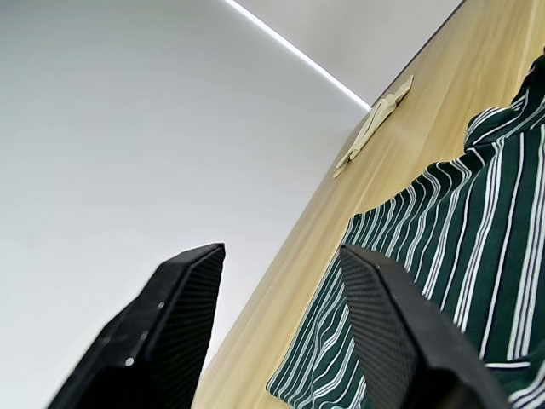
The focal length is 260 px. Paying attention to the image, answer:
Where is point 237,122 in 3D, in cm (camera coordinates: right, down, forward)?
(-12.9, -32.0, 85.2)

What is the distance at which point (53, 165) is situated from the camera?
643 mm

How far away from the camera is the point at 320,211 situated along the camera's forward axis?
702 mm

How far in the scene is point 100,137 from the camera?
27.59 inches

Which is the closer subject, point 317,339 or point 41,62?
point 317,339

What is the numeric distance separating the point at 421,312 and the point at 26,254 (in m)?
0.796

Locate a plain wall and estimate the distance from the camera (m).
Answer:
[103, 128], 0.709 m

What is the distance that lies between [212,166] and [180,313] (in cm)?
76.4

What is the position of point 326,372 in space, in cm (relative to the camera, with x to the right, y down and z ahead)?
(5.1, 15.7, 26.4)

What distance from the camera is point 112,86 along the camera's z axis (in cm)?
75.1

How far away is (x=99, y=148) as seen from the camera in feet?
2.272

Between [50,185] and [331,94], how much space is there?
37.72 inches

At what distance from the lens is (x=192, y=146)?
0.780 m

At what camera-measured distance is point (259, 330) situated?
54.5 centimetres

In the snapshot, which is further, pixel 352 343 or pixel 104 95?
pixel 104 95

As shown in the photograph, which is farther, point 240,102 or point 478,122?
point 240,102

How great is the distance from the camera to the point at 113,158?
2.290ft

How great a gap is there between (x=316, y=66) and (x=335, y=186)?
595mm
